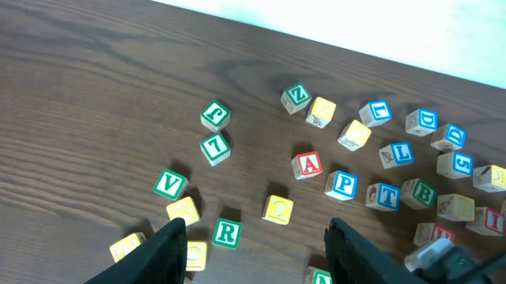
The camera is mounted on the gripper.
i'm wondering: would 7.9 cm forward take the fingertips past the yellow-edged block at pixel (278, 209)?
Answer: nope
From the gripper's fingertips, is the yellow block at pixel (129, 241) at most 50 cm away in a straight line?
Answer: yep
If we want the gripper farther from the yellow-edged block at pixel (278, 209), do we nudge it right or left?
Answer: left
